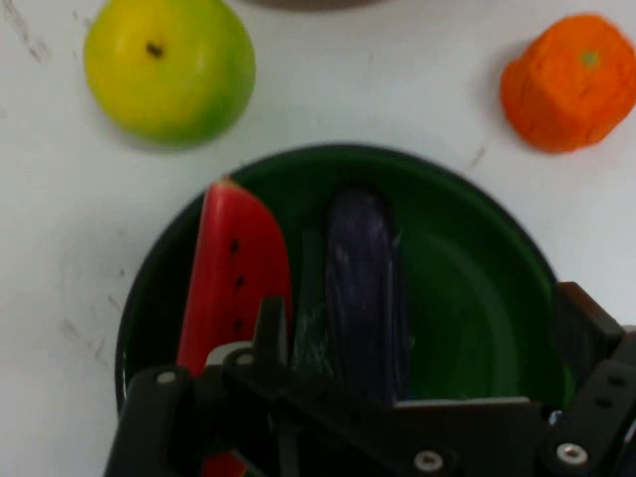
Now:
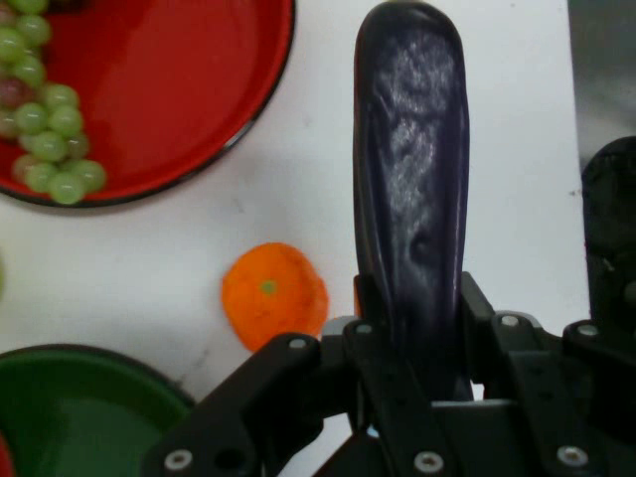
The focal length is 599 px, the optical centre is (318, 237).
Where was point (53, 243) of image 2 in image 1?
[296, 43]
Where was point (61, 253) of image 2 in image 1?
[306, 54]
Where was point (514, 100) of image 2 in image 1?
out of view
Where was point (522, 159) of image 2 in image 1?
out of view
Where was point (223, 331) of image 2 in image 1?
[497, 131]
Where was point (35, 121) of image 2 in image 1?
out of view
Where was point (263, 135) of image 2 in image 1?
out of view
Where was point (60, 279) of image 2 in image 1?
[308, 82]
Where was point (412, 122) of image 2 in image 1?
out of view
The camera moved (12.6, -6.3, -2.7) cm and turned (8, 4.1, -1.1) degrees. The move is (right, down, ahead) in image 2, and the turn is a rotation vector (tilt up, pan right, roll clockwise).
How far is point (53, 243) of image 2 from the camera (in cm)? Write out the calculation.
Same point in image 1: (296, 43)
Lens distortion: small
With the camera's turn undone = (296, 43) rotated by (-8, -4.1, 1.1) degrees = (257, 131)
Disparity in x = 257 - 53 = 204 px
Pixels from centre = 257 - 318 = -61 px
Depth = (focal length · move right - pixels from centre · move ahead) / disparity = (599 · 12.6 - (-61) · (-2.7)) / 204 = (7547.4 - 164.7) / 204 = 7382.7 / 204 = 36.2 cm
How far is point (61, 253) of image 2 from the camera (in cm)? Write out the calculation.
Same point in image 1: (306, 54)
Lens distortion: small
With the camera's turn undone = (306, 54) rotated by (-8, -4.1, 1.1) degrees = (267, 141)
Disparity in x = 267 - 61 = 206 px
Pixels from centre = 267 - 318 = -51 px
Depth = (focal length · move right - pixels from centre · move ahead) / disparity = (599 · 12.6 - (-51) · (-2.7)) / 206 = (7547.4 - 137.7) / 206 = 7409.7 / 206 = 36.0 cm
